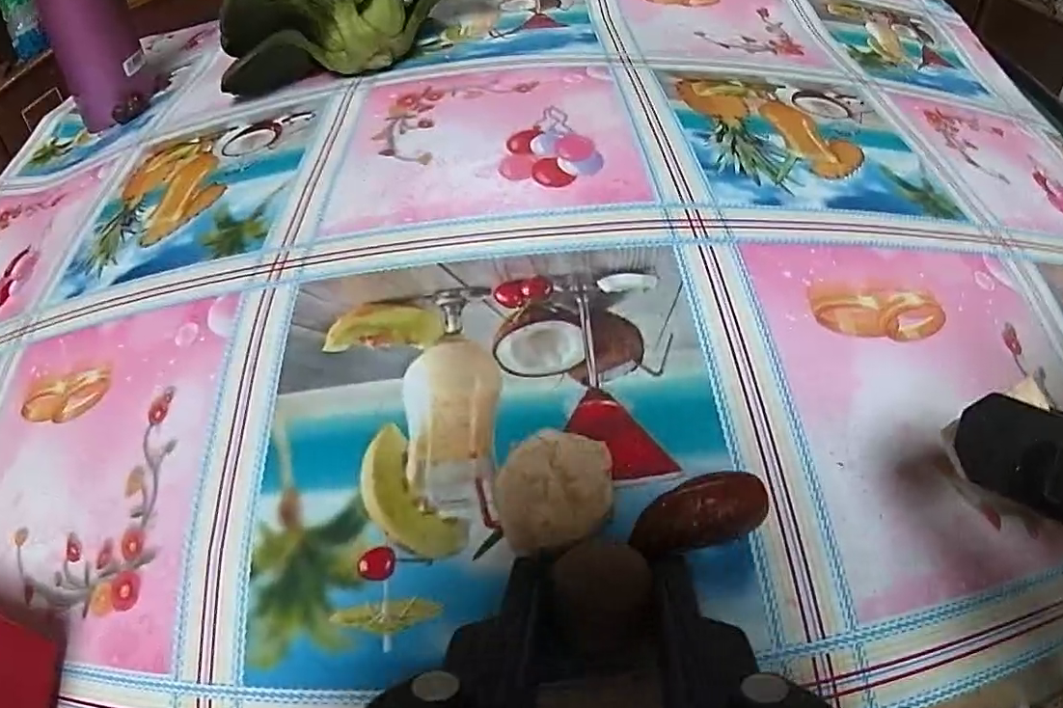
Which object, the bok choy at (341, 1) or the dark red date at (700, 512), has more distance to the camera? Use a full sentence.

When the bok choy at (341, 1) and the dark red date at (700, 512) are compared by camera distance, the farther is the bok choy.

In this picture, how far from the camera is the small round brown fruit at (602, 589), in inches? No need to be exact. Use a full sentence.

The estimated depth of the small round brown fruit at (602, 589) from the camera is 4 in.

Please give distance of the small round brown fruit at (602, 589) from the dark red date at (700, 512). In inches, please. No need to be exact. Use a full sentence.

The segment joining the small round brown fruit at (602, 589) and the dark red date at (700, 512) has a length of 1 in.

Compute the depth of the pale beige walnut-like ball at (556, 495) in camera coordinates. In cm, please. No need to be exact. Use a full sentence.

Looking through the camera, the pale beige walnut-like ball at (556, 495) is about 12 cm away.

